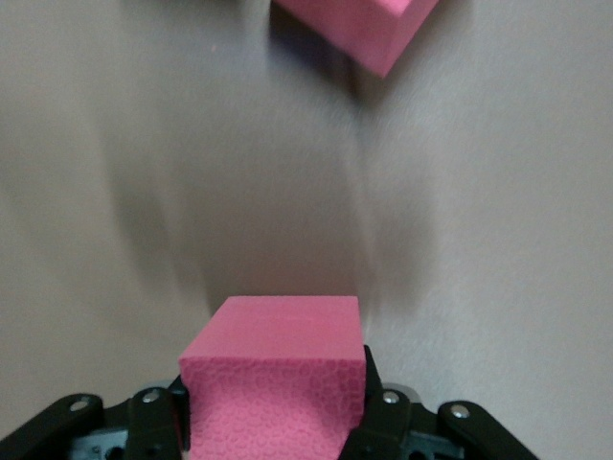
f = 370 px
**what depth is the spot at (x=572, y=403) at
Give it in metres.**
approximately 0.164 meters

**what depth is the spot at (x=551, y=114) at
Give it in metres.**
approximately 0.149 meters

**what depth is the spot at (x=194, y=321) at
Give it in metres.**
approximately 0.181 meters

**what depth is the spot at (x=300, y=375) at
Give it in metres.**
approximately 0.110 meters

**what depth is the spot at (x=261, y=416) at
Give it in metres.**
approximately 0.113 meters

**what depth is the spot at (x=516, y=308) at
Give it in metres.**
approximately 0.161 meters

